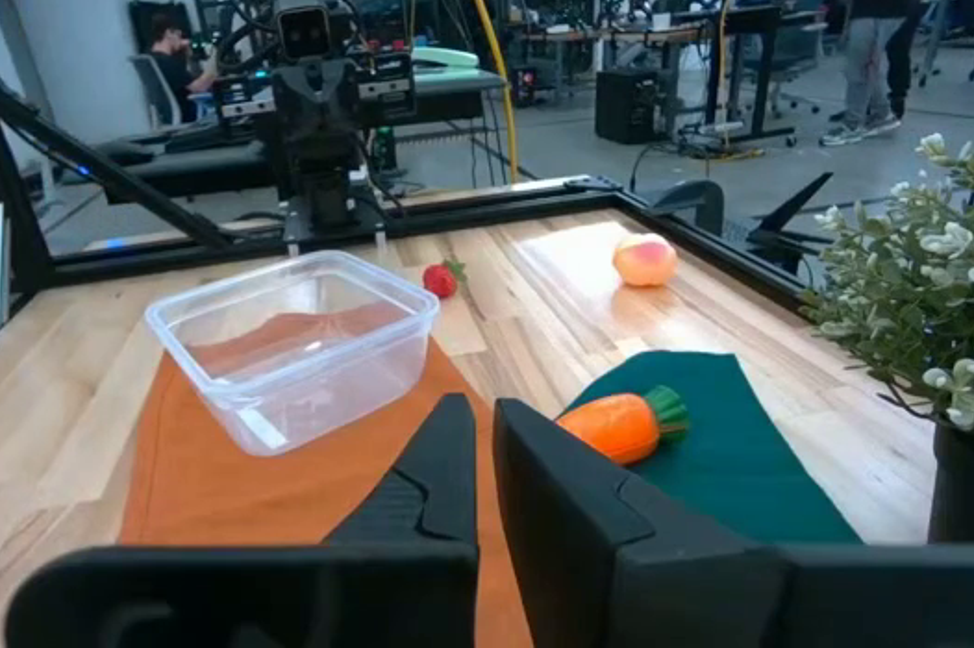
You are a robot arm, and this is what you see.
Q: Is the carrot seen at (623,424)'s pixel column index in the image higher than the plant's?
a: no
b: yes
A: a: no
Q: Suppose another picture is butted against this photo's left edge. Is the plant nearer that shared border than the opposite edge?
a: no
b: yes
A: a: no
Q: If the two objects were actually the same size, which would look smaller in the image, the plant or the carrot?
a: the carrot
b: the plant
A: a: the carrot
Q: Of the two sideways gaps around the dark green cloth seen at (728,471), is the gap to the left border the smaller one?
a: yes
b: no
A: b: no
Q: Suppose someone nudged the carrot farther from the gripper. In the camera's view, would it shift right or left?
a: left
b: right
A: b: right
Q: If a horizontal line swept up the image from its bottom edge, which would it touch first, the plant or the carrot?
a: the plant
b: the carrot
A: b: the carrot
